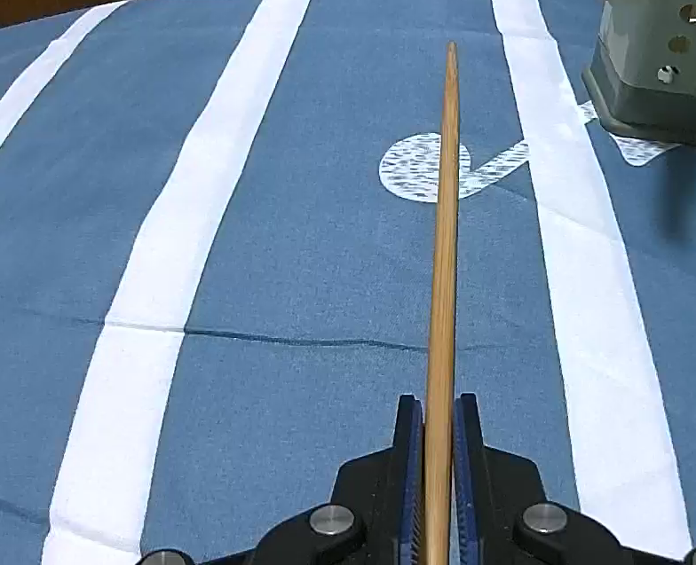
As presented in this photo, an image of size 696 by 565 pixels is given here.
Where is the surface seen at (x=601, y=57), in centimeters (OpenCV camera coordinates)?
(11.1, -10.2, 21.2)

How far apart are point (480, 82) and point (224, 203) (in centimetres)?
12.5

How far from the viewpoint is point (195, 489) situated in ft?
0.410

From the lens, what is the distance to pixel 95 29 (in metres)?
0.290

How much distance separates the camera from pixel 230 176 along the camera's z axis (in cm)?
19.4

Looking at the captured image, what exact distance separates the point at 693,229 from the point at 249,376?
158 mm

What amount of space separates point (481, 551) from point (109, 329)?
0.415 ft

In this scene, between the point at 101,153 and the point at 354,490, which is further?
the point at 101,153

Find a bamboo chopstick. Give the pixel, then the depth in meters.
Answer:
[446, 231], 0.154 meters

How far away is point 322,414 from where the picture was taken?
0.136 meters

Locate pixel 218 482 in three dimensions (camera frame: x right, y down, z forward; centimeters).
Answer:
(-3.3, 4.9, 12.6)

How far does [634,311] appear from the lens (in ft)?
0.485

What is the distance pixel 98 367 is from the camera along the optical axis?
0.484 feet

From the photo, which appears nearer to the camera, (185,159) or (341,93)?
(185,159)

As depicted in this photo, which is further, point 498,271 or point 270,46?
point 270,46

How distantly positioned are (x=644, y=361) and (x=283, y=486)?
0.339ft

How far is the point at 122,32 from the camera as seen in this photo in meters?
0.282

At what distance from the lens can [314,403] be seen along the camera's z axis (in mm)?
138
